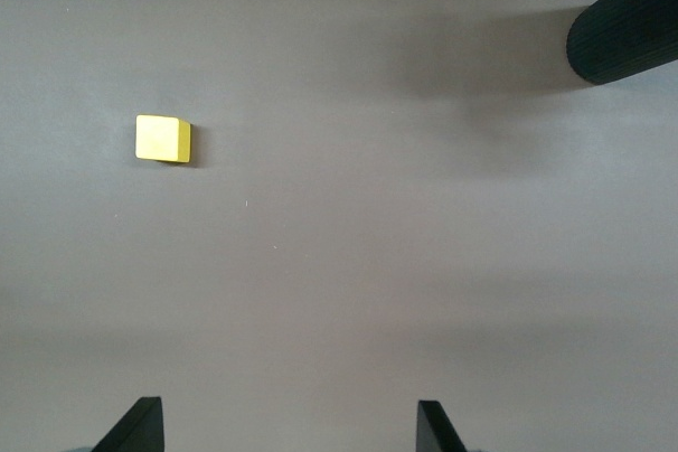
1. The yellow block seen at (161, 137) on the left side of the tool? Return JSON.
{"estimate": true}
2. How far in the gripper's pointing direction does the yellow block seen at (161, 137) lie beyond the fingertips (millimetres)? Return JSON.
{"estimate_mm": 358}
3. How far should the fingers shift up or down, in the wrist frame, to be in line with the yellow block seen at (161, 137) (millimetres)? Return JSON. Use signs: + is up.
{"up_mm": 155}
